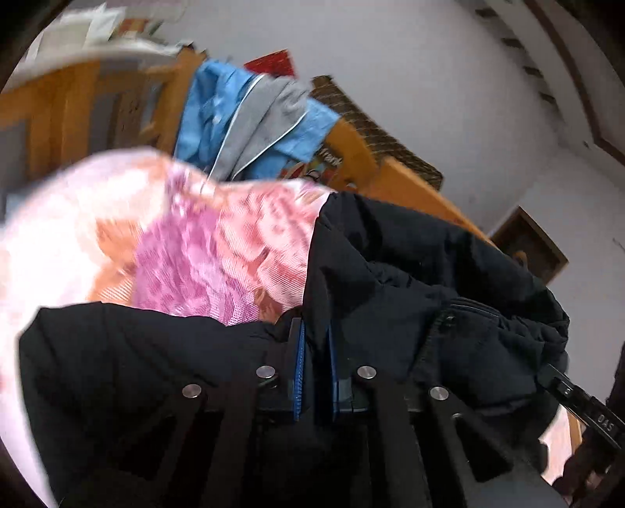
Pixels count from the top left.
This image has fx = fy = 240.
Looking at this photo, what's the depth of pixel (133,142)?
0.408 meters.
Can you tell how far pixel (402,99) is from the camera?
1.429 meters.
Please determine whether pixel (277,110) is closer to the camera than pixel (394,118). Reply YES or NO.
YES.
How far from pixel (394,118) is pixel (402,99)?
0.182 meters.
